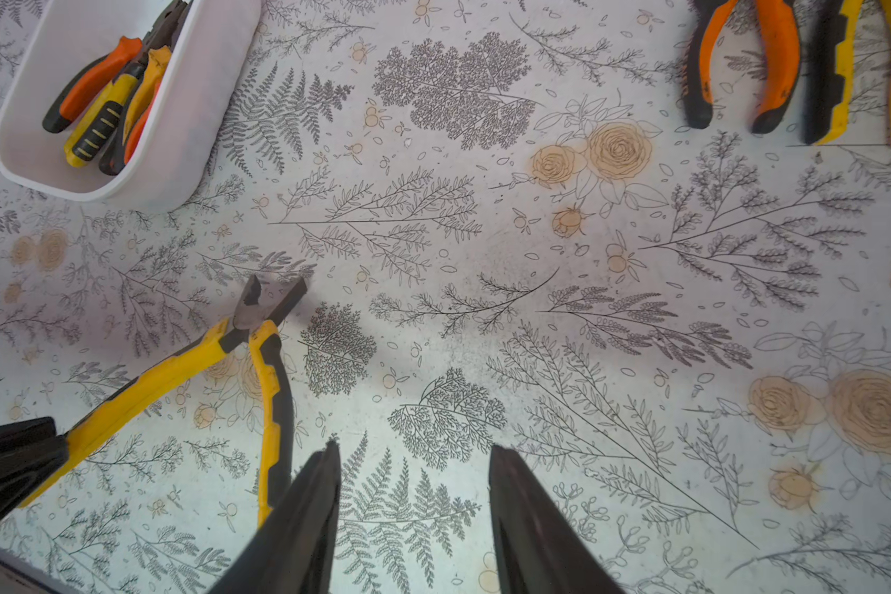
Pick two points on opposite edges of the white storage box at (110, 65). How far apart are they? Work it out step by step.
Real size ≈ 16.9 cm
Opposite edges: (32, 36), (226, 108)
Size in the image = √((226 − 32)² + (108 − 36)²) = 207 px
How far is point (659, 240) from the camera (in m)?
0.218
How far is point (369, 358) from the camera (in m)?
0.248
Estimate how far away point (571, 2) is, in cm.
25.8
